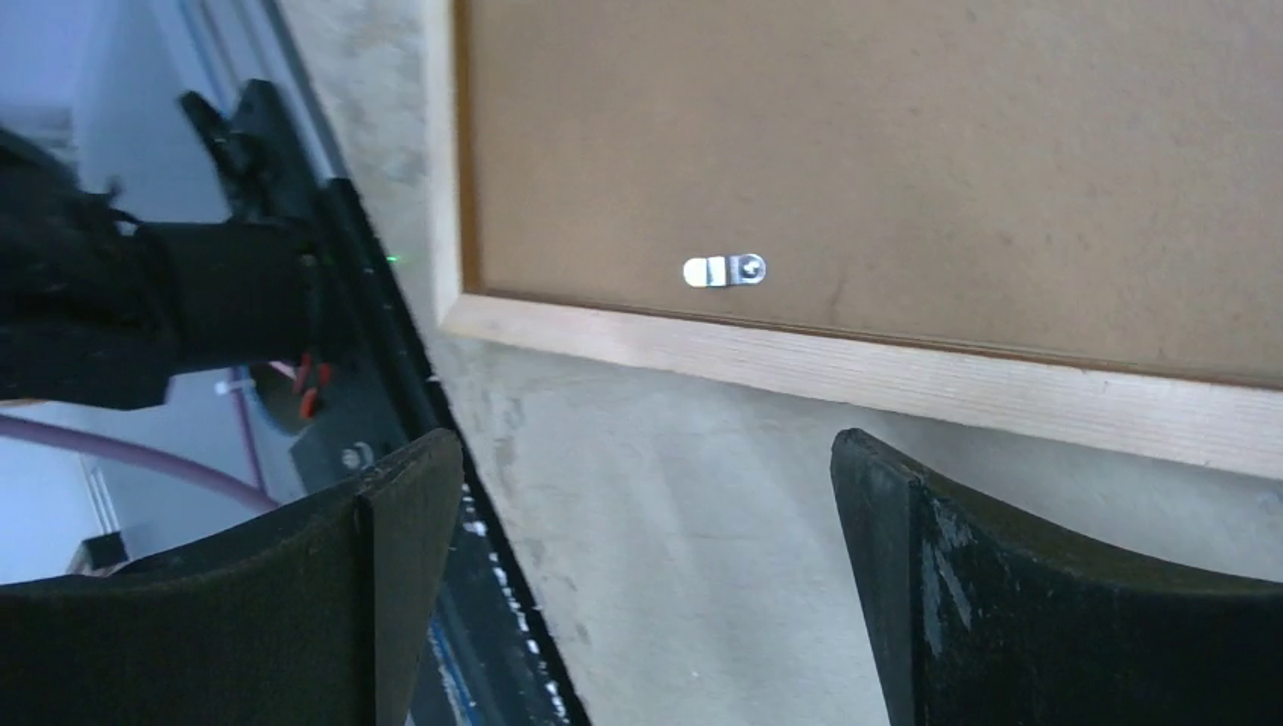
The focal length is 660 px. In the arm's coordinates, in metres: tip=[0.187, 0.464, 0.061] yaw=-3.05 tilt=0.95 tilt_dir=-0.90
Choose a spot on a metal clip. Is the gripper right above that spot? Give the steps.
Metal clip: pixel (719, 271)
Where the gripper would land: (743, 410)
Gap right in the picture ≈ -0.008 m
Gap up in the picture ≈ 0.038 m
Picture right, in the arm's axes = (cos(yaw), sin(yaw)) = (cos(-3.05), sin(-3.05)) = (-0.996, -0.091)
Picture up, in the arm's axes = (-sin(yaw), cos(yaw)) = (0.091, -0.996)
Move = gap right × picture right + gap up × picture up = -0.008 × (-0.996, -0.091) + 0.038 × (0.091, -0.996) = (0.011, -0.037) m
Target = tip + move = (0.187, 0.464) + (0.011, -0.037) = (0.198, 0.427) m
Length of the move = √(0.011² + (-0.037)²) = 0.039 m
Lined up (within 0.02 m)? 0.039 ≥ 0.02, so no
